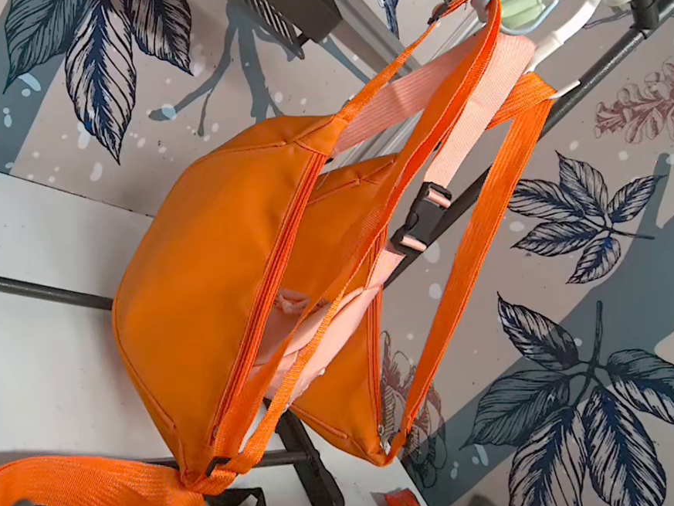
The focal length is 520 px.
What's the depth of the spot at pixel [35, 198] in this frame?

About 593 mm

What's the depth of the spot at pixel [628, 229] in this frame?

About 764 mm

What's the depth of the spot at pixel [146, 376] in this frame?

About 455 mm

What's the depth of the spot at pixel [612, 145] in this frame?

About 792 mm

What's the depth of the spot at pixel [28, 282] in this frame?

About 482 mm

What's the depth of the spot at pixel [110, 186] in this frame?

About 735 mm

